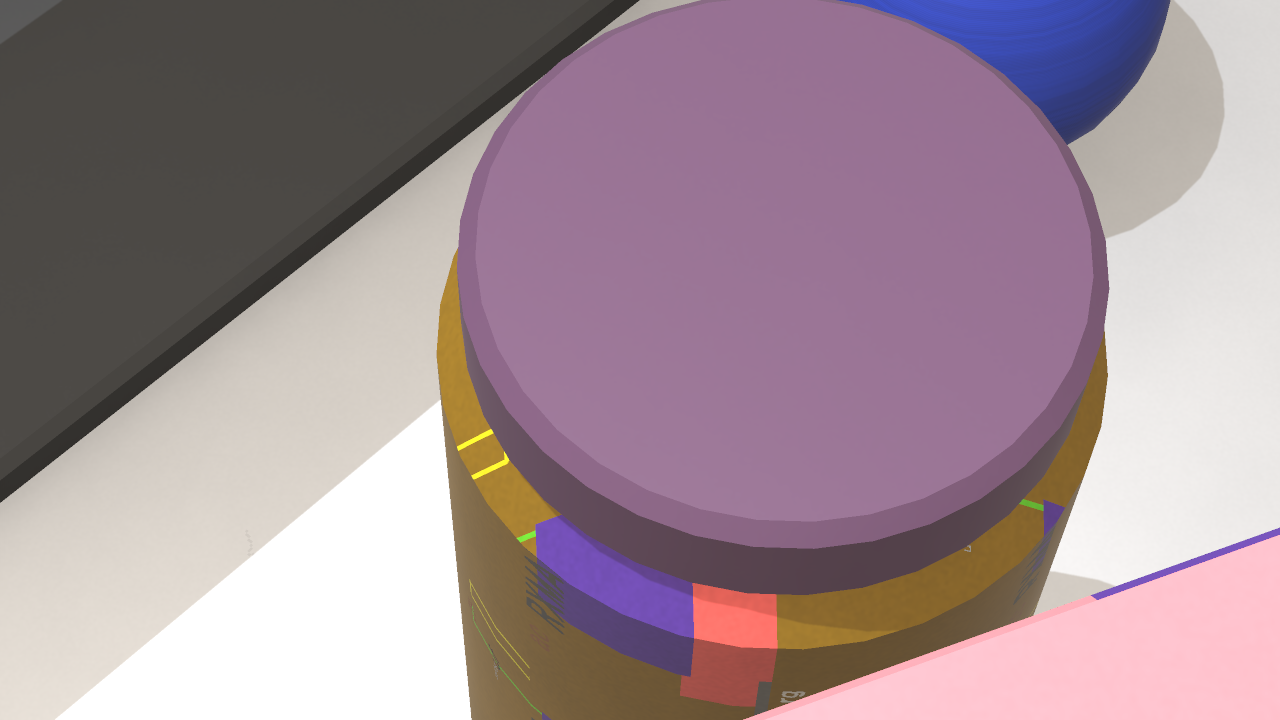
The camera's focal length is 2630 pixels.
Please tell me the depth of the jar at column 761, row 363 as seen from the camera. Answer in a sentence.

The depth is 10.6 inches.

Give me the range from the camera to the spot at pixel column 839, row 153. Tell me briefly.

Depth: 11.1 inches.

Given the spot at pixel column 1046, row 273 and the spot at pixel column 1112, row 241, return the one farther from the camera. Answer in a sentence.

It's the spot at pixel column 1112, row 241.

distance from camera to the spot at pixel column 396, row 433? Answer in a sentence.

The depth is 17.0 inches.

